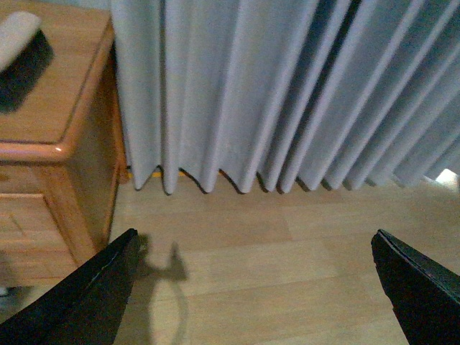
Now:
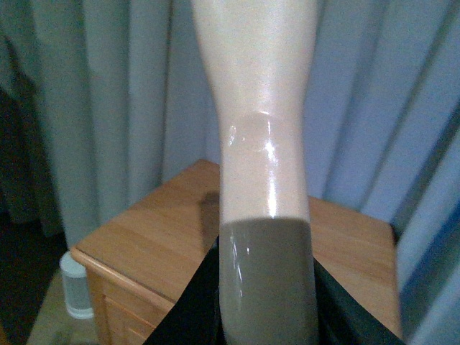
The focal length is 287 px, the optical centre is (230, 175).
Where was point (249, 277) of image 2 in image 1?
moved
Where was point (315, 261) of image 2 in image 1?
on the gripper
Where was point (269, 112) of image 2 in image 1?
out of view
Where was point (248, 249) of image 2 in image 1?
moved
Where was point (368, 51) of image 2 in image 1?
out of view
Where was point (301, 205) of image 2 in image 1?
moved
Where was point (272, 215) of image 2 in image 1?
out of view
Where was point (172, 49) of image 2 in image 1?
out of view
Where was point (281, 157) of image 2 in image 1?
out of view
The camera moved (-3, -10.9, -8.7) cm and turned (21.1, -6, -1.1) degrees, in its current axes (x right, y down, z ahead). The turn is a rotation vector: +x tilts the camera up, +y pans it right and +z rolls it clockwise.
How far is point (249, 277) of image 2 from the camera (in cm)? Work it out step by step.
In image 1: it moved, so can't triangulate
Depth ≈ 6.7 cm
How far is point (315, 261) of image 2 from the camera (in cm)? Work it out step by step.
In image 1: it moves with the camera, so can't triangulate
Depth ≈ 9.1 cm
